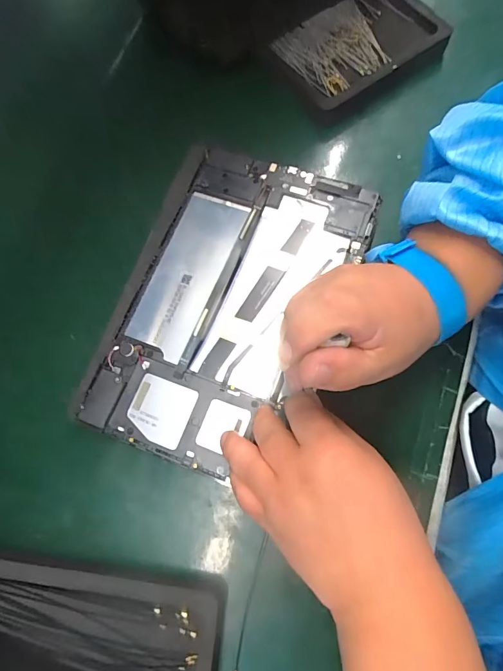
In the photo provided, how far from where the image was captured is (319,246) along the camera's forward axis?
0.978ft

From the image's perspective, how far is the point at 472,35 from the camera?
376mm

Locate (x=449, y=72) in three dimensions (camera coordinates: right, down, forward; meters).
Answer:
(0.188, -0.249, 0.372)

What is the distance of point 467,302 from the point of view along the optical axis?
0.229 m

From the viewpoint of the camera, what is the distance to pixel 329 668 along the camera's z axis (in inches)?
9.35

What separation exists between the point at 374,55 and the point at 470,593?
43.1 cm

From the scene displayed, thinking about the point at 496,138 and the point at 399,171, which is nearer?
the point at 496,138

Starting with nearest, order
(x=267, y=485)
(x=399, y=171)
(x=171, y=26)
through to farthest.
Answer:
(x=267, y=485), (x=399, y=171), (x=171, y=26)

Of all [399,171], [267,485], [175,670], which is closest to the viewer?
[267,485]

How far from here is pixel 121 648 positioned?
23.8 centimetres

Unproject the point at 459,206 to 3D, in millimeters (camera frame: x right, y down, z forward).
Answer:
(118, -73, 222)

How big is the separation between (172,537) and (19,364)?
173 mm

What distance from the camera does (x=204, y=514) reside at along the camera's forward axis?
0.884 feet

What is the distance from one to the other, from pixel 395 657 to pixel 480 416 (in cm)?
15.2

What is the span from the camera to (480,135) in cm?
22.3

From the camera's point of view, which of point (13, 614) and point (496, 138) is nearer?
point (496, 138)

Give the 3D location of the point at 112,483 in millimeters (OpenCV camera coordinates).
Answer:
(-99, 104, 277)

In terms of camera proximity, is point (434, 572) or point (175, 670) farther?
point (175, 670)

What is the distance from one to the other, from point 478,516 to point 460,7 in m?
0.467

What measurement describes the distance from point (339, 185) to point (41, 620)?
0.365 meters

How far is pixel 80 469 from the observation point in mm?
280

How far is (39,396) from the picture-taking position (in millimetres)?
294

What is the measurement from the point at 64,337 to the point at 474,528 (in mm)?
309
